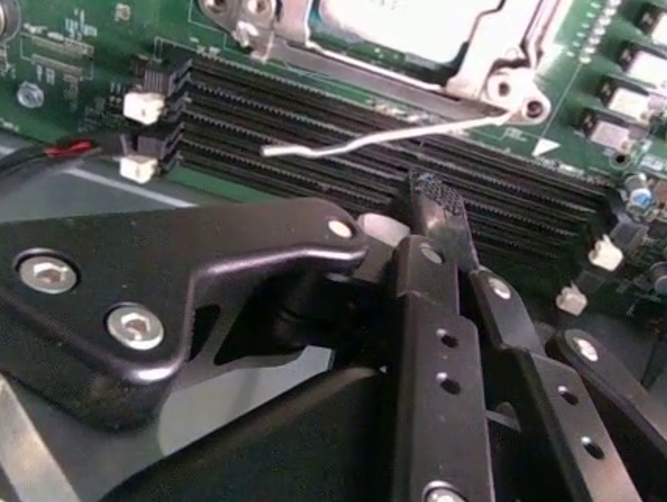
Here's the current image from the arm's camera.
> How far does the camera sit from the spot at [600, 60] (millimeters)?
165 mm or so.
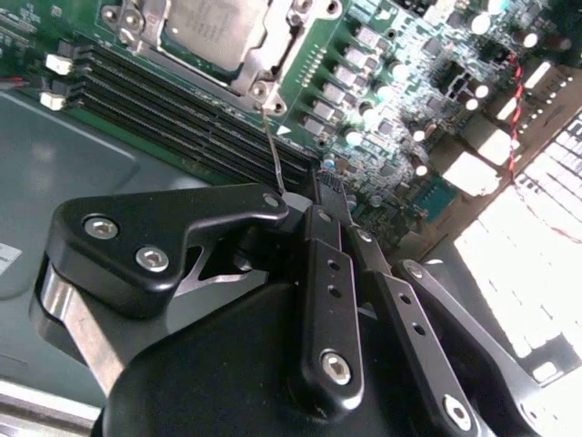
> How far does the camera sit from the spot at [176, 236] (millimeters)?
82 mm or so.
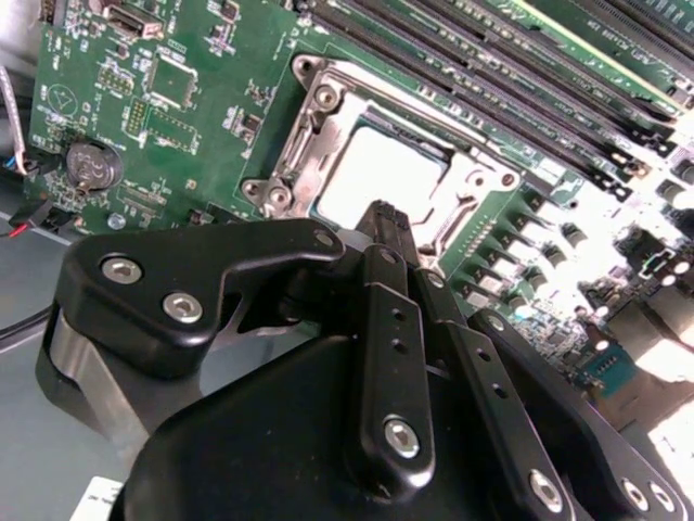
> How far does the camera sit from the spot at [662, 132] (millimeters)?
157 mm or so.
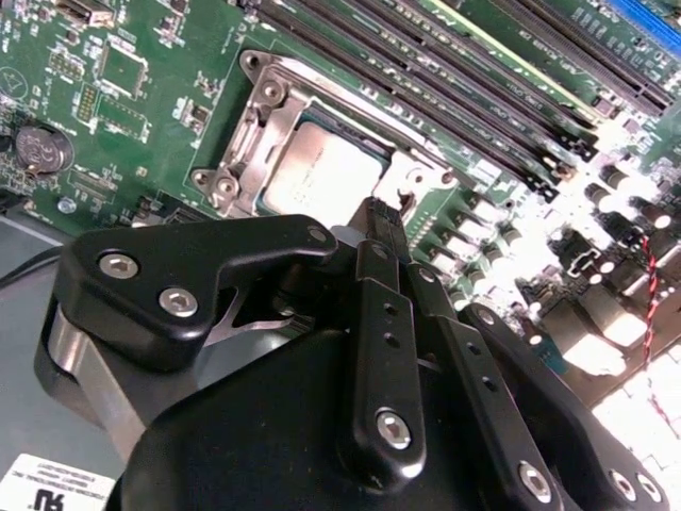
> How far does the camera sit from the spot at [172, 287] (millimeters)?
76 mm or so.
